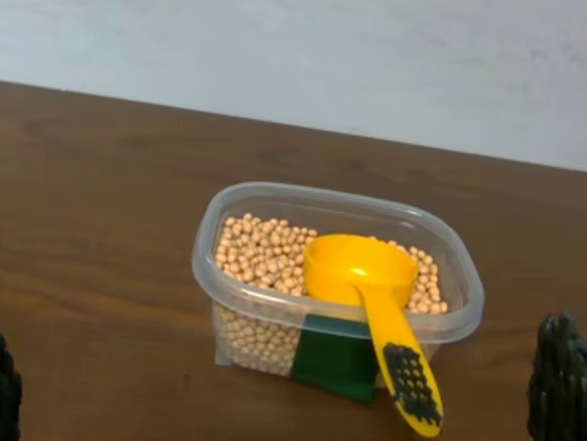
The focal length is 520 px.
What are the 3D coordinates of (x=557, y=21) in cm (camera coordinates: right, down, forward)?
(28.4, -21.5, 56.1)

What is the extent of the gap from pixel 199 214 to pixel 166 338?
0.462 feet

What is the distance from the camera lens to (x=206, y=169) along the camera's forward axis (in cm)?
50.1

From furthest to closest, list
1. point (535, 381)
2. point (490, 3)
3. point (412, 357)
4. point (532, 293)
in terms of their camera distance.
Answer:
point (490, 3), point (532, 293), point (412, 357), point (535, 381)

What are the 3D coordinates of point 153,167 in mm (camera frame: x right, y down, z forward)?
(-134, -50, 486)

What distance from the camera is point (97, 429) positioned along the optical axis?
265 mm

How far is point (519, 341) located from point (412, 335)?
0.165m

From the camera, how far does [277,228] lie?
345 millimetres

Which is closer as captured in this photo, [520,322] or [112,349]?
[112,349]

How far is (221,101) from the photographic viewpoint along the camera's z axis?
60.4 centimetres

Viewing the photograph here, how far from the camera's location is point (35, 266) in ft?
1.155

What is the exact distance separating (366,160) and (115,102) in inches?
11.92

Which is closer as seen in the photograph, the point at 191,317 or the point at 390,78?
the point at 191,317

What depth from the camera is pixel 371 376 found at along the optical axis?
29.2 centimetres

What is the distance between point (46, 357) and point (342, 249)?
0.188m

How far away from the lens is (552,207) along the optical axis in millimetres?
550

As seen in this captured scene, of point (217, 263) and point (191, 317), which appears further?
point (191, 317)

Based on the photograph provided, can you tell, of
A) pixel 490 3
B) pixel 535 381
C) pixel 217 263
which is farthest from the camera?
pixel 490 3

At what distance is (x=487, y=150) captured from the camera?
64.5 centimetres

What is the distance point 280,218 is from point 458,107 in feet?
1.177

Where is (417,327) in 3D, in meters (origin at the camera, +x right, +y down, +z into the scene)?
(0.061, 0.052, 0.261)

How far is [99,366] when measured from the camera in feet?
0.970

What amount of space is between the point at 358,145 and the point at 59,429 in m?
0.439
